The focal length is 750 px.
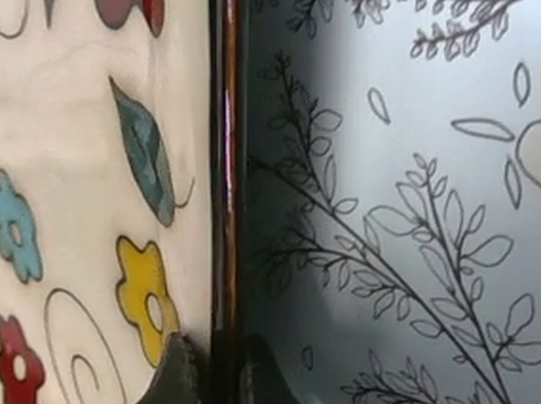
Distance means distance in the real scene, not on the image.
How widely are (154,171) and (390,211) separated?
60mm

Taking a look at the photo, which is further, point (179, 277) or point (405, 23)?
point (179, 277)

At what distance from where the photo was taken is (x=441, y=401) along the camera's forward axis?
0.119m

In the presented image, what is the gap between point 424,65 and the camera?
0.105 metres

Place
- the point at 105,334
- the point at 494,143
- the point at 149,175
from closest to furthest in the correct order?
the point at 494,143 < the point at 149,175 < the point at 105,334

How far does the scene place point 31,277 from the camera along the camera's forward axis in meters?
0.234

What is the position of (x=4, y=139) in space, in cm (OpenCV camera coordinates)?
(-7.8, -1.8, 21.7)

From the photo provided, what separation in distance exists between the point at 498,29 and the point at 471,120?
1.2 cm

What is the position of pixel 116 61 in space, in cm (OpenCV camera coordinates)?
(-3.2, -2.9, 15.8)

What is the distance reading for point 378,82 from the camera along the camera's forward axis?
0.112m

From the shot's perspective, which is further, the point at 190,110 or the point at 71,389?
the point at 71,389

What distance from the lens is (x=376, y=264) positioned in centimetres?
12.3

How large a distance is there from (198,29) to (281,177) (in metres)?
0.029

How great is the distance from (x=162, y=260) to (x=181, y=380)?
0.056 m

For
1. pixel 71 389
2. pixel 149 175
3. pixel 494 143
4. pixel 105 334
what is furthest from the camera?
pixel 71 389

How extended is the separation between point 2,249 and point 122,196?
0.304ft

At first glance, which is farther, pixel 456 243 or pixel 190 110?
pixel 190 110

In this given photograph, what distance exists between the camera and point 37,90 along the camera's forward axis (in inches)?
7.52

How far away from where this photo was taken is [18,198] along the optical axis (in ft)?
0.728

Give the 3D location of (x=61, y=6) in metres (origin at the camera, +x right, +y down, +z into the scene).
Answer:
(-0.047, -0.044, 0.169)

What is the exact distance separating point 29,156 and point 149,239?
59 mm

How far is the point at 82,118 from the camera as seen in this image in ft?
0.583

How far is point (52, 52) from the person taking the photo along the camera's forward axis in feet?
0.590
